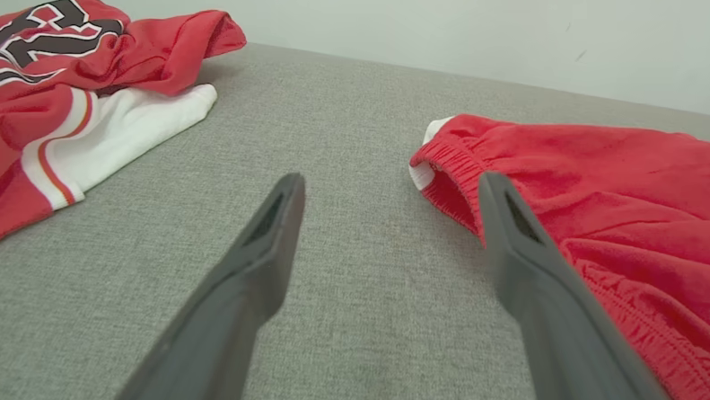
Depth of the surface at (x=657, y=84) minus depth of the elastic waistband @ (x=453, y=169) in inches? Answer in JSON. -> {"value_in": 14.4}
Is the surface at (x=169, y=14) more remote from the camera than the surface at (x=44, y=238)? Answer in JSON. -> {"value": true}
Which is closest to the camera between the surface at (x=277, y=17) and the surface at (x=660, y=139)? Answer in JSON. -> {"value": "surface at (x=660, y=139)"}
What's the length of the vector from the surface at (x=626, y=105) to the elastic waistband @ (x=453, y=169) in inches? Answer in JSON. -> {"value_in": 11.8}
Which one's further back, the surface at (x=123, y=4) or the surface at (x=626, y=105)? Answer in JSON. -> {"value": "surface at (x=123, y=4)"}
